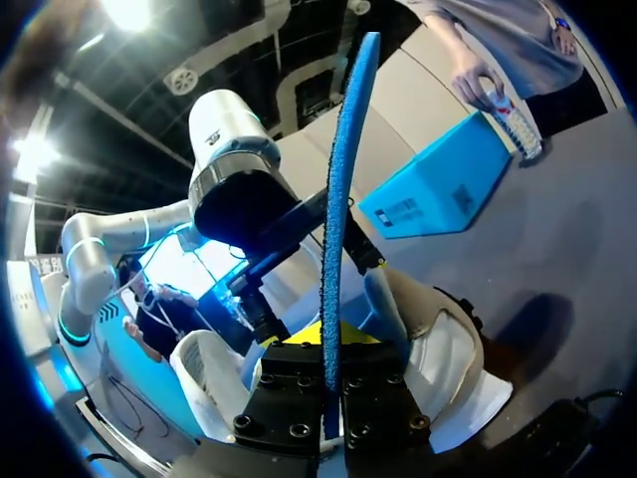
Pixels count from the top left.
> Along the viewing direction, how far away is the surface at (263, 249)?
0.16 meters.
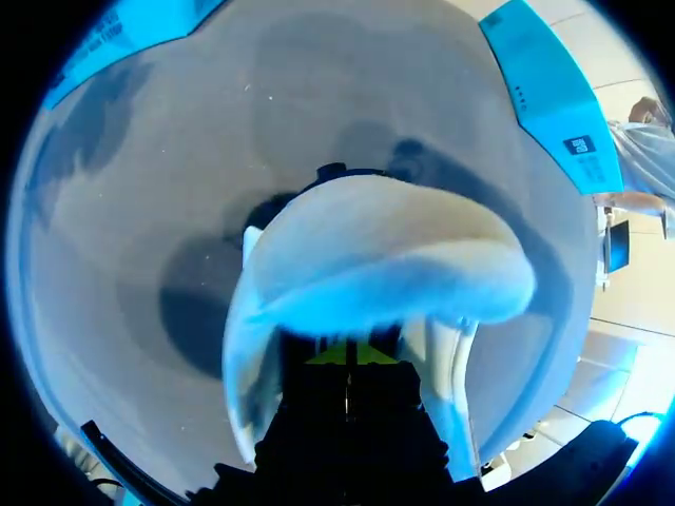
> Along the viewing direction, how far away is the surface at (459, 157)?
0.16 meters.
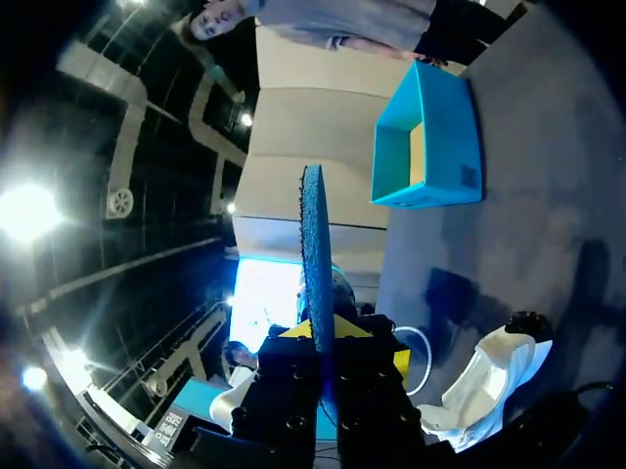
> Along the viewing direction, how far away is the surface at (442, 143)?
0.29 meters.
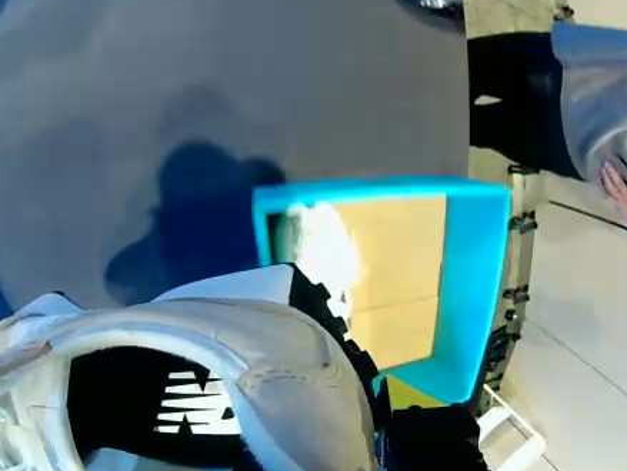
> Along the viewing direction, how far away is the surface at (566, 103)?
0.38 meters.
